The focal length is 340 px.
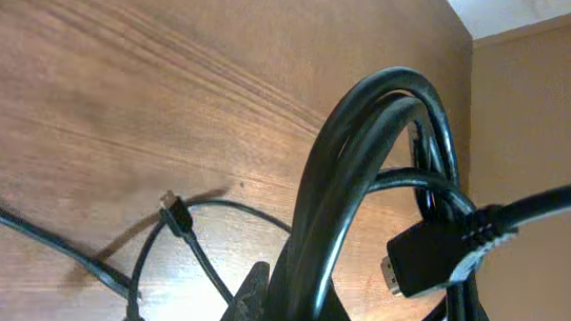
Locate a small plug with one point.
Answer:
(171, 215)

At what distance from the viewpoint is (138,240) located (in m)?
0.27

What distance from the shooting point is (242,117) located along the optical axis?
34.3 centimetres

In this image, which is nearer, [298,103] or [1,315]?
[1,315]

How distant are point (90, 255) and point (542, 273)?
0.82m

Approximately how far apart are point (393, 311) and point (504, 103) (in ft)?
1.93

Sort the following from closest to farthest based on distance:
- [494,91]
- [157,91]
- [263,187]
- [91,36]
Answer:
1. [91,36]
2. [157,91]
3. [263,187]
4. [494,91]

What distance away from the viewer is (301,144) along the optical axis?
40.1cm

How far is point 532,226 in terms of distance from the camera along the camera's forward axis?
28.20 inches

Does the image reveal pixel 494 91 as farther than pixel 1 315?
Yes

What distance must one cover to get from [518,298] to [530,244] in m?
0.12

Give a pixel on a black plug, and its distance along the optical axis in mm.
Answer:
(427, 262), 122 mm

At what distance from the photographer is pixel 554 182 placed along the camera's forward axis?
2.316 feet

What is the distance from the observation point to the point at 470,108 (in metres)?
0.84

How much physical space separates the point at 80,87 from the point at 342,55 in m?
0.33

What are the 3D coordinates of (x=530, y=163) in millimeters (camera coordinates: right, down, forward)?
(547, 7, 744)

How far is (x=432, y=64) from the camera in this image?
68.6cm

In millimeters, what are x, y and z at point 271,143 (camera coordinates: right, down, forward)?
(-15, -18, 368)

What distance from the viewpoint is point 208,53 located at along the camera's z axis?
31.8 cm
